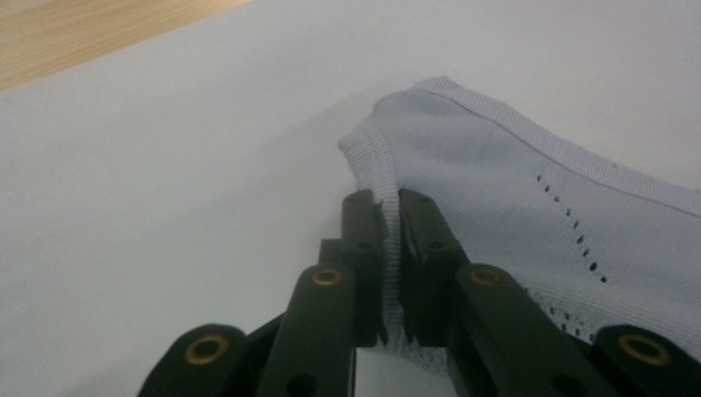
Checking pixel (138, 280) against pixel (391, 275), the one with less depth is pixel (391, 275).
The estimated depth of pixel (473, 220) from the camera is 6.3 in.
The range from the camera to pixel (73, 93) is 7.2 in.
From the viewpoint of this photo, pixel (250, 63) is 7.7 in away.
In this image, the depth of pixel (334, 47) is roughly 8.0 in.
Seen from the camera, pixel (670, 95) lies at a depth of 8.1 in.
